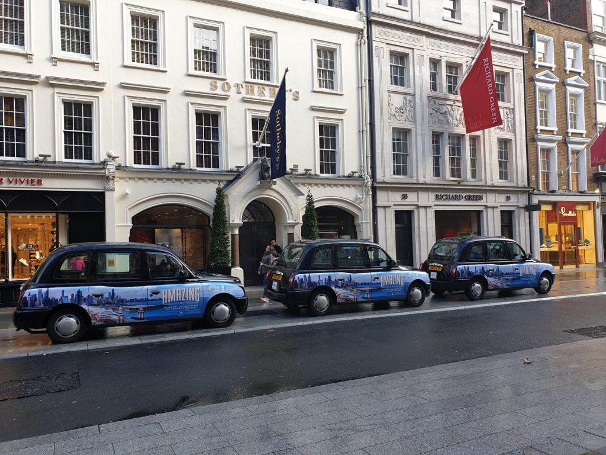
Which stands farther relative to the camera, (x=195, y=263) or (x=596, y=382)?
(x=195, y=263)

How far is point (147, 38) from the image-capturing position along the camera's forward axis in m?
16.6

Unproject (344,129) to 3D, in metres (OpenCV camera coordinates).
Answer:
(1.69, -3.97, 19.78)

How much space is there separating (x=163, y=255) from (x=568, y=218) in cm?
2341

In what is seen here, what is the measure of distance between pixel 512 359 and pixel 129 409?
5332mm

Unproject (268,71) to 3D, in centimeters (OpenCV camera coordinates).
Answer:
(-130, -594, 1858)

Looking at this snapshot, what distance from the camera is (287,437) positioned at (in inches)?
175

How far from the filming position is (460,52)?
22.9 meters

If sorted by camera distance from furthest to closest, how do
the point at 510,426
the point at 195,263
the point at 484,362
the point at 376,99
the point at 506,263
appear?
the point at 376,99, the point at 195,263, the point at 506,263, the point at 484,362, the point at 510,426

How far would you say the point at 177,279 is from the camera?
32.2 feet

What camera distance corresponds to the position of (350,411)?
5113mm

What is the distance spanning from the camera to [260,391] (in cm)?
608

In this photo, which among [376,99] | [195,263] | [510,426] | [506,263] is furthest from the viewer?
[376,99]

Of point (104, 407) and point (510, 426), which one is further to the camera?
point (104, 407)

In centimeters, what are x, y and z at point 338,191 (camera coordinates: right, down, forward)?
(140, -145, 1944)

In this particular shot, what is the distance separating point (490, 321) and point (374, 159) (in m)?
10.9

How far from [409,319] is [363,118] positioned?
11.0 metres

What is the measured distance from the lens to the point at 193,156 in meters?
16.9

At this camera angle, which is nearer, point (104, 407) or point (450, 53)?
point (104, 407)

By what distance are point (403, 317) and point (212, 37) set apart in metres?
12.2

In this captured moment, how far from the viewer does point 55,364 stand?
7637 mm

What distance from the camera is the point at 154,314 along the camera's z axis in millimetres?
9508

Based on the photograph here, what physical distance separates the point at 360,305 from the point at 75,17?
12.6 metres
